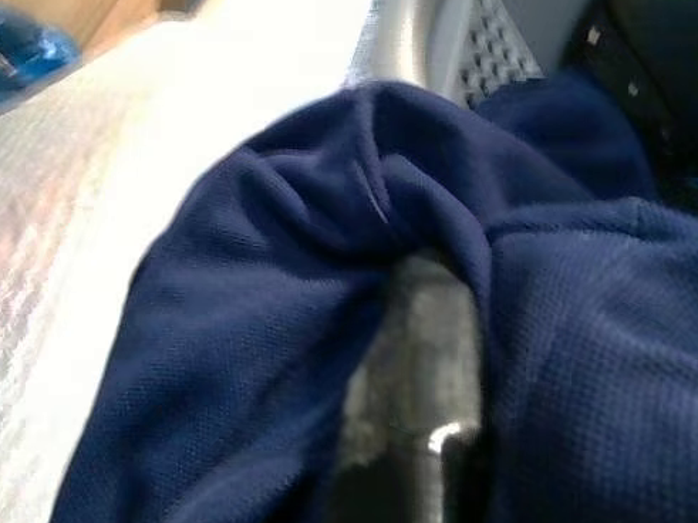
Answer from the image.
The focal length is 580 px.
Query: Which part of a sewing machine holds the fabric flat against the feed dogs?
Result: The presser foot
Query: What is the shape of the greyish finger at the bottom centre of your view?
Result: Long, narrowing towards the tip
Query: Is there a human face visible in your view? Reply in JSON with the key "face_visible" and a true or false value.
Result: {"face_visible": false}
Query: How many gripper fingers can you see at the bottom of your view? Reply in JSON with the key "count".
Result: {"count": 1}
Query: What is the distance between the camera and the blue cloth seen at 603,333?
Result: 0.058 metres.
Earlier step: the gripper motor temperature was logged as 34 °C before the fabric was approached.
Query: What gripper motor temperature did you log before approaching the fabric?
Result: The gripper motor temperature was logged as 34 °C.
